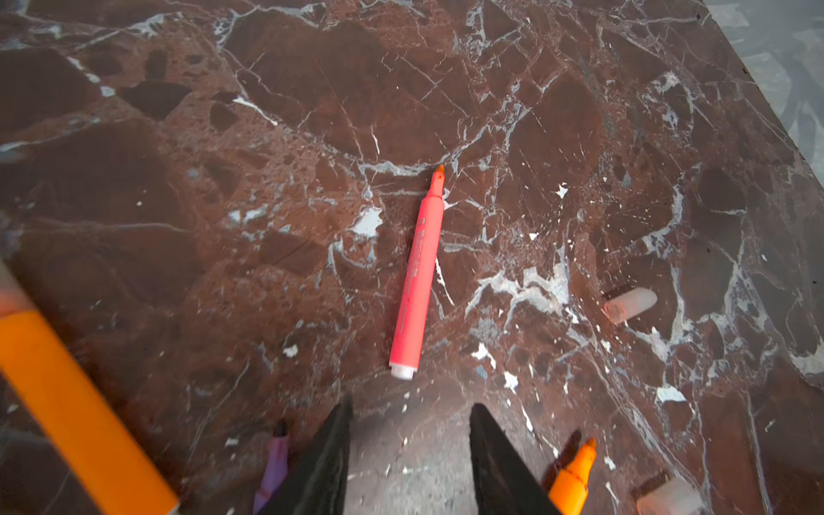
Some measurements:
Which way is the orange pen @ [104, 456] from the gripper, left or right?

left

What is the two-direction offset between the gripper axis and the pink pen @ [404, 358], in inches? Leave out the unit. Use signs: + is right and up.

(-0.1, -0.9)

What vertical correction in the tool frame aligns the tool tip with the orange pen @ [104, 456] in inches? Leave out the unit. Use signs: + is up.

-1.0

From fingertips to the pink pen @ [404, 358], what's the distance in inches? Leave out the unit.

2.1

